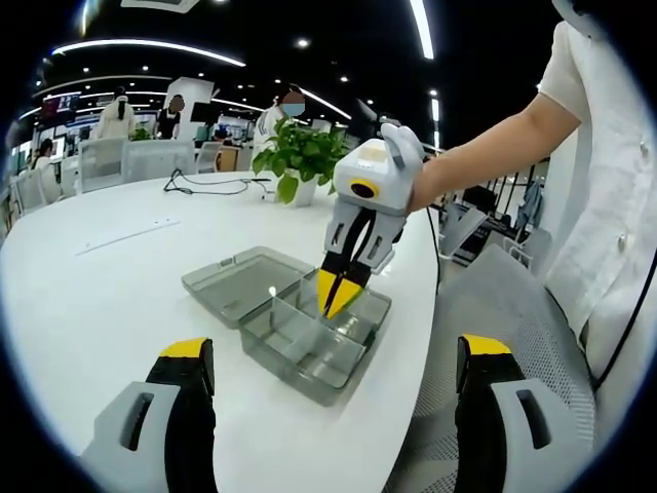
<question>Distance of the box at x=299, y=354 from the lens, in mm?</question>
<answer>Roughly 214 mm from the viewpoint.</answer>
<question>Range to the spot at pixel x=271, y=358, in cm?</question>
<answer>About 17.1 cm from the camera.</answer>
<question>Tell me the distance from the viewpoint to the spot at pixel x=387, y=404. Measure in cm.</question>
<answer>17.3 cm, roughly.</answer>
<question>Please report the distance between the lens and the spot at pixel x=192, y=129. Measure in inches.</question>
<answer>The spot at pixel x=192, y=129 sits about 135.3 in away.</answer>
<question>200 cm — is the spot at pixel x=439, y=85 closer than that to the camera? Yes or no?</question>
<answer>No.</answer>
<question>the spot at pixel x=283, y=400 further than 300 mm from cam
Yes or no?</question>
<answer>No.</answer>
